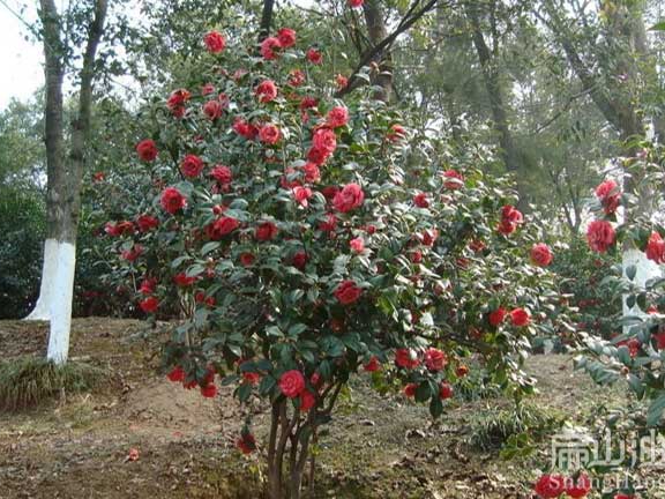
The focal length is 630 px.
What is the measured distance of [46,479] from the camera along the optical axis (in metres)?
3.14

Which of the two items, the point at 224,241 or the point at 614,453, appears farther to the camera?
the point at 224,241

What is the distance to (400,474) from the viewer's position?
324 cm

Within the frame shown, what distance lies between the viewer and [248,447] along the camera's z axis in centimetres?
258

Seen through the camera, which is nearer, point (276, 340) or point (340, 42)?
point (276, 340)

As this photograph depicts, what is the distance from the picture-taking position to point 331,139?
2.05m

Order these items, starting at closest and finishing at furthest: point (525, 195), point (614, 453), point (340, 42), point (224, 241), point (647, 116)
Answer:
point (614, 453)
point (224, 241)
point (340, 42)
point (647, 116)
point (525, 195)

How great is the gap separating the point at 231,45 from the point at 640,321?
215cm

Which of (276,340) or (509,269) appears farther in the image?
(509,269)

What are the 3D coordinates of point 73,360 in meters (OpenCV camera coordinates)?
(-2.15, 0.92, 5.23)

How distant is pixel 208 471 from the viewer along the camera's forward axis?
10.5ft

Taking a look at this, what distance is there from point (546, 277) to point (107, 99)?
3.44m

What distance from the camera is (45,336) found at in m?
6.29

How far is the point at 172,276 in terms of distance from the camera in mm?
2526

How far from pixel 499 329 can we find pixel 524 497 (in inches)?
42.8

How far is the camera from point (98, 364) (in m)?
5.35

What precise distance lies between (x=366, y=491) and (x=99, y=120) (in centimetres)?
857

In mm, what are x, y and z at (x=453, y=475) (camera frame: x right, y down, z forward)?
(626, 1171, 3256)

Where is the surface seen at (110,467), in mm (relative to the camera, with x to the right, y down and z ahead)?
(-1147, 1123, 3257)

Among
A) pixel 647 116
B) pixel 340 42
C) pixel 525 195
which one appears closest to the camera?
pixel 340 42

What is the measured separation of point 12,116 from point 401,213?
17.8 m

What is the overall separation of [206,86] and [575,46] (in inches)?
164

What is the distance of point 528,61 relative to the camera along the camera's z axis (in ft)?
18.2
